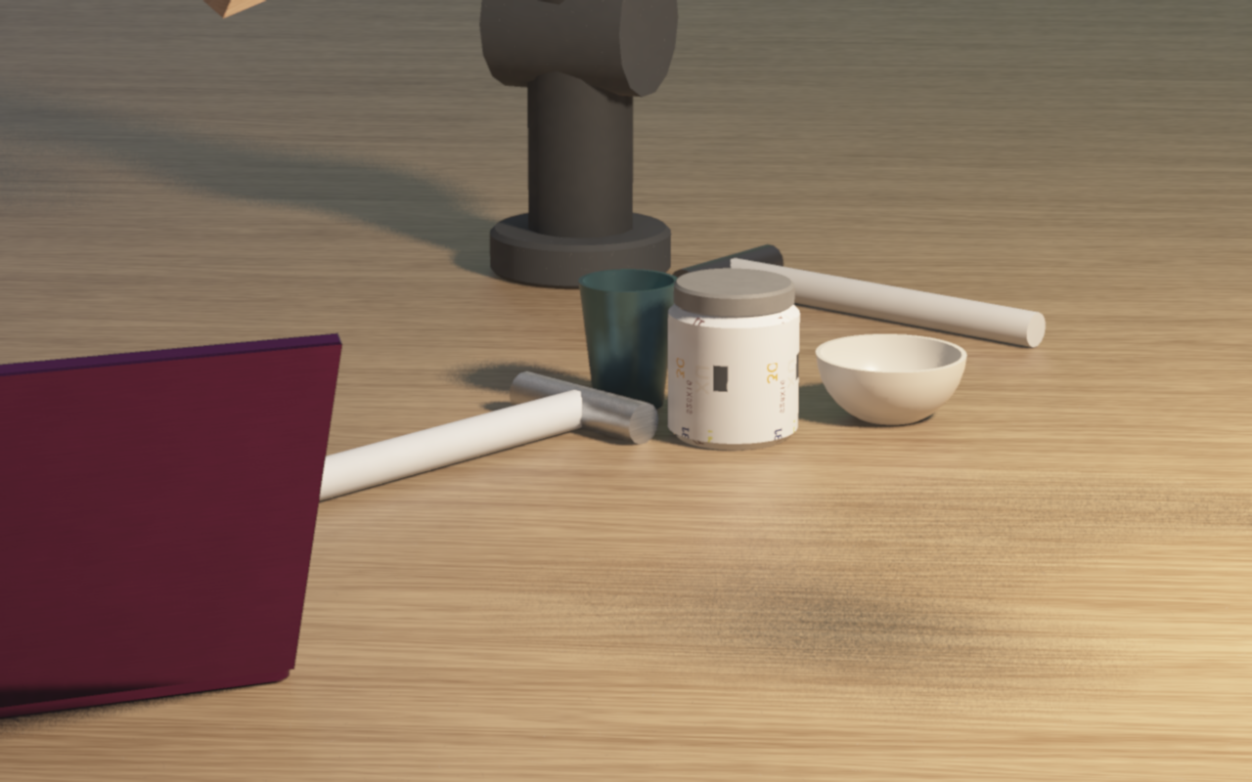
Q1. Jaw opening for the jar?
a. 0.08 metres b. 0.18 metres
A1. a

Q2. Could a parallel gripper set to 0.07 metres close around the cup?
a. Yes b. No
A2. a

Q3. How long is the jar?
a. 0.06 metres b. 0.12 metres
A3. b

